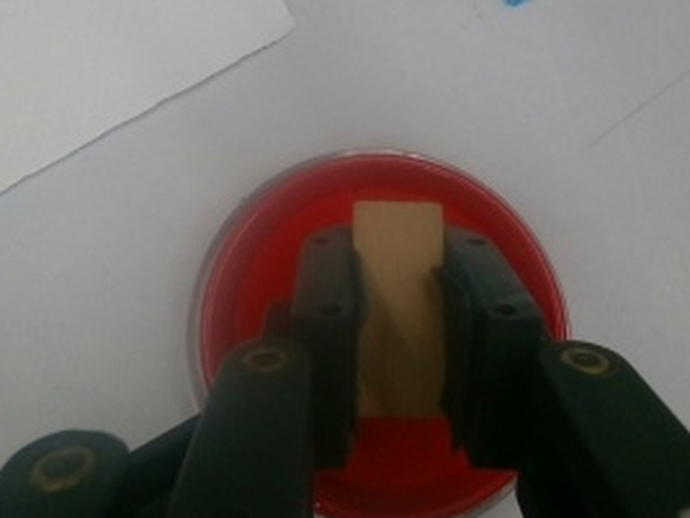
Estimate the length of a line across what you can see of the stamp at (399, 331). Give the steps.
True span: about 3.5 cm
Endpoints: (399, 202), (399, 416)
Span in the image = 416 - 202 = 214 px
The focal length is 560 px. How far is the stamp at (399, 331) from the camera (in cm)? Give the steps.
Depth = focal length * true span / span in the image = 560 * 3.5 / 214 = 9.2 cm
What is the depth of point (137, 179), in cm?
12.9
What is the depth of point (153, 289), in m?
0.123
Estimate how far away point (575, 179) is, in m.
0.145
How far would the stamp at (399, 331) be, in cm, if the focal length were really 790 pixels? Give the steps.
Depth = focal length * true span / span in the image = 790 * 3.5 / 214 = 12.9 cm
